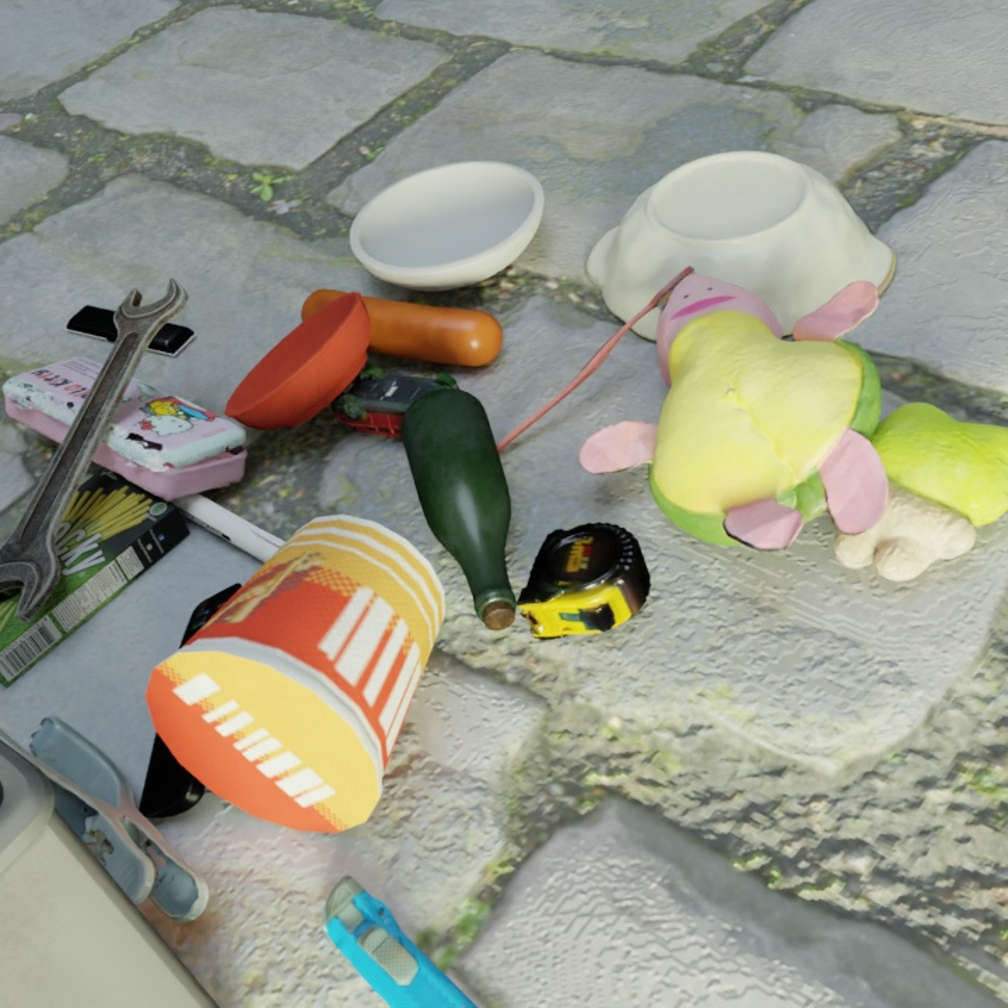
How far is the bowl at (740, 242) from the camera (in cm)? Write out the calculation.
Opposite edges: (593, 247), (895, 269)
True size ≈ 20.9 cm
Apparent size = √((895 − 593)² + (269 − 247)²) = 303 px
Focal length ≈ 1280 px
Distance from the camera = focal length × true size ÷ apparent size = 1280 × 20.9 ÷ 303 = 88.3 cm
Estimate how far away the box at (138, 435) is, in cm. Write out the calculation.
Opposite edges: (8, 378), (243, 477)
True size ≈ 17.4 cm
Apparent size = √((243 − 8)² + (477 − 378)²) = 255 px
Distance from the camera = focal length × true size ÷ apparent size = 1280 × 17.4 ÷ 255 = 87.3 cm
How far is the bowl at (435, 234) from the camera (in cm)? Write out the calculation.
Opposite edges: (349, 244), (545, 201)
True size ≈ 15.2 cm
Apparent size = √((545 − 349)² + (244 − 201)²) = 201 px
Distance from the camera = focal length × true size ÷ apparent size = 1280 × 15.2 ÷ 201 = 96.8 cm
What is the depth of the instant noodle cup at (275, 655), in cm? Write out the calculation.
Opposite edges: (207, 789), (431, 565)
True size ≈ 16.2 cm
Apparent size = √((431 − 207)² + (789 − 565)²) = 317 px
Distance from the camera = focal length × true size ÷ apparent size = 1280 × 16.2 ÷ 317 = 65.4 cm
